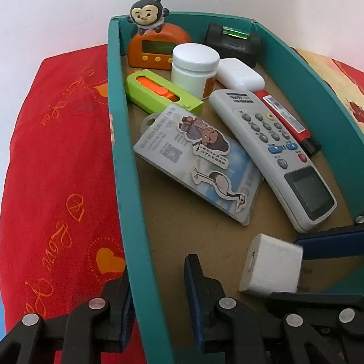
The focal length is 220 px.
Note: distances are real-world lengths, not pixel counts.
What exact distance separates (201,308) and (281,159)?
0.371ft

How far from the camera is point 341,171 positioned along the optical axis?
0.525 feet

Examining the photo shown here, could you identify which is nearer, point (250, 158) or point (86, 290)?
point (86, 290)

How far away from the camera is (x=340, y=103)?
0.492 feet

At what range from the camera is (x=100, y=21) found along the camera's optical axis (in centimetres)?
24.5

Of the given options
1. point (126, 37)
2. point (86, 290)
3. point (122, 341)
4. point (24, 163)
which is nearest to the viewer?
point (122, 341)

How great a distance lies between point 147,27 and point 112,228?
20.3 centimetres

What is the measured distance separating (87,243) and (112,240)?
0.62 inches

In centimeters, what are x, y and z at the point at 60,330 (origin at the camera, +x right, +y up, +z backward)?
(-4.3, -5.2, -5.6)

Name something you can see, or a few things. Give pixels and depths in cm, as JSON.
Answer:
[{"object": "teal box", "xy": [129, 193], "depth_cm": 8.9}, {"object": "red blanket", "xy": [57, 186], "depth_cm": 14.3}]

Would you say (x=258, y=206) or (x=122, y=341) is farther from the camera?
(x=258, y=206)

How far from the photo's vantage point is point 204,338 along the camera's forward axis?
0.059 meters

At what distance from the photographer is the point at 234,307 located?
0.069m

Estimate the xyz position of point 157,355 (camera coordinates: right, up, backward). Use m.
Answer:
(-0.007, -0.060, -0.059)

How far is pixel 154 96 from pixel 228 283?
0.147 m

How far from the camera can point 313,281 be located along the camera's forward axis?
0.124 meters

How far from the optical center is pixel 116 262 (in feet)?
0.398

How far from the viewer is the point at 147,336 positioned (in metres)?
0.062
